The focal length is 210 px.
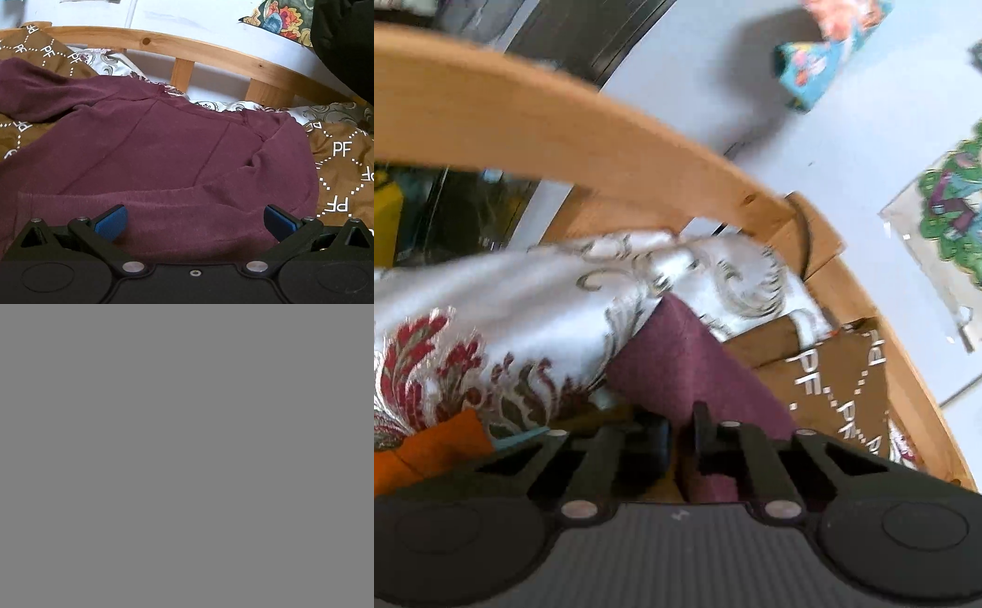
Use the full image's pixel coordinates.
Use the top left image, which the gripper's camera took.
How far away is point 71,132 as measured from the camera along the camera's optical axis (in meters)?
0.28

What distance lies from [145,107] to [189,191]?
179 mm

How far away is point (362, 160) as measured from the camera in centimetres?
23.2

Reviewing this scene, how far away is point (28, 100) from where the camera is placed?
273 millimetres

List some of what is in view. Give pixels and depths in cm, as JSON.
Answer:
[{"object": "shirt", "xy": [151, 144], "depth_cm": 28.6}]

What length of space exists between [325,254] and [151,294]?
5.6 centimetres

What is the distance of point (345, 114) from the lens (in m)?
0.33

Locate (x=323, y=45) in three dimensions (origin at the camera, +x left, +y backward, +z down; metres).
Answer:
(-0.211, -0.248, -0.168)

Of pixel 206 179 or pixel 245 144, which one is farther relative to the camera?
pixel 245 144

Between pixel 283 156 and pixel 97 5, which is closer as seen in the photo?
pixel 283 156

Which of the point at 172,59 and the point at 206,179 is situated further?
the point at 172,59

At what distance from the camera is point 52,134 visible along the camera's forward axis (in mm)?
265

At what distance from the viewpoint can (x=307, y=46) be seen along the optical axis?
1.498ft

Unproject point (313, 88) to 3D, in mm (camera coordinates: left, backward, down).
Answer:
(-313, -443, -160)

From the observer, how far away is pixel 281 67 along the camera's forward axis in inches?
17.32

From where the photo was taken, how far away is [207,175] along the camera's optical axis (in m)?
0.26

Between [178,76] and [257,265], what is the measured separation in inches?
19.39

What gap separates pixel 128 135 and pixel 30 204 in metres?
0.17
